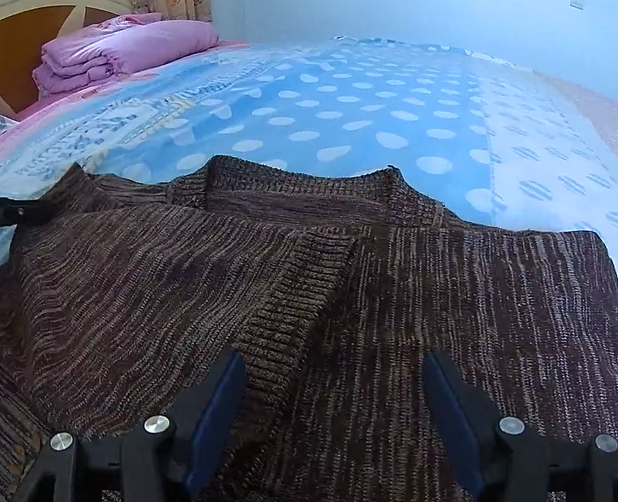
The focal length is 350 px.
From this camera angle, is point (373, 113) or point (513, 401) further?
point (373, 113)

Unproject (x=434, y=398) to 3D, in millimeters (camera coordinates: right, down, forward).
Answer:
(36, 43, 90)

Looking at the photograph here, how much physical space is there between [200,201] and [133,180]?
0.110 m

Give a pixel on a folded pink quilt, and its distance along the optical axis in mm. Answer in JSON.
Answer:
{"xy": [124, 51], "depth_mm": 767}

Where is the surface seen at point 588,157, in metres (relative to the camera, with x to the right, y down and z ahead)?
(0.332, -0.118, 0.307)

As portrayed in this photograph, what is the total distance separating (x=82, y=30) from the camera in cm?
86.0

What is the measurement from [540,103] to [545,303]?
0.543m

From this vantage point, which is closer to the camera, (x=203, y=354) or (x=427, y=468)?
(x=427, y=468)

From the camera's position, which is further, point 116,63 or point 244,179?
point 116,63

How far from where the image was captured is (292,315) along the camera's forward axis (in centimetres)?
14.4

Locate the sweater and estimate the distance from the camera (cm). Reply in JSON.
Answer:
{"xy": [385, 306], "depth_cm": 14.8}

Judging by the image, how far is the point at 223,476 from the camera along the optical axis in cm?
9.5

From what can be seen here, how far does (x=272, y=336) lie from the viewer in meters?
0.136

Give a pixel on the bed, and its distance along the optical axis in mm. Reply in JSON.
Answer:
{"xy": [385, 113], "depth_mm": 376}

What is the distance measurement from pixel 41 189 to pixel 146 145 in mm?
131

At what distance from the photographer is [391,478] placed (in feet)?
0.308

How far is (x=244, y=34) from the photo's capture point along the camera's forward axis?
2.008 m

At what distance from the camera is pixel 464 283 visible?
0.506 feet

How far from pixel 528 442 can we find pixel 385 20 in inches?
85.47

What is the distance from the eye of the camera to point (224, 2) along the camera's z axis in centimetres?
168.5
